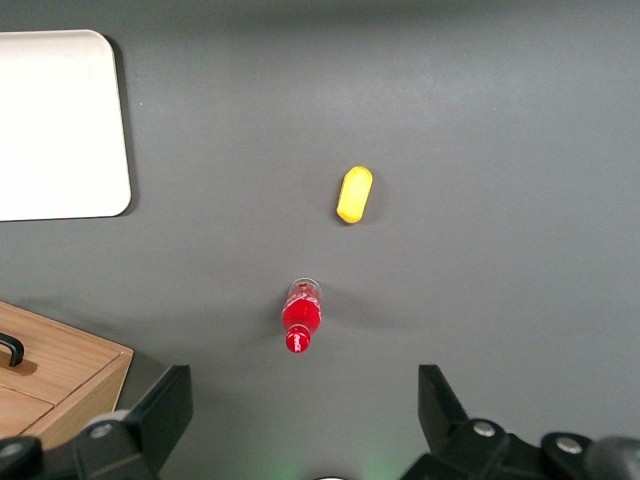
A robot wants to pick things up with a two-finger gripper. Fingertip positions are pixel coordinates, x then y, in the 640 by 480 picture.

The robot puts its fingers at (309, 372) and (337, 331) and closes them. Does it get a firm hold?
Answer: No

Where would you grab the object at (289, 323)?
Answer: [[276, 322], [323, 334]]

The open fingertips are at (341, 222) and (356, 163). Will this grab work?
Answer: Yes

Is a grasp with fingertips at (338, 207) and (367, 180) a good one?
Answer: No

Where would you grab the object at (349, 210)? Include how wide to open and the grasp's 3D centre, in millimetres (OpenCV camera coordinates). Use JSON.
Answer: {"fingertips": [[334, 188], [371, 199]], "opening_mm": 60, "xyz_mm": [43, -70, 581]}

